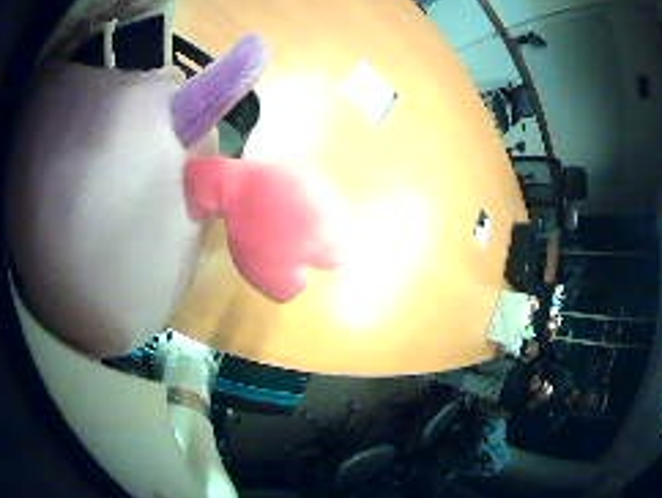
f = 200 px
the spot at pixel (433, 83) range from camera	549 millimeters
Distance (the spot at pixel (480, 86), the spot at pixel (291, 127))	3059 millimeters
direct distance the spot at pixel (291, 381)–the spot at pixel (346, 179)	538 millimeters
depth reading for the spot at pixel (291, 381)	502 millimeters
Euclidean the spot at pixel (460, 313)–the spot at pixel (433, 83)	997 millimeters
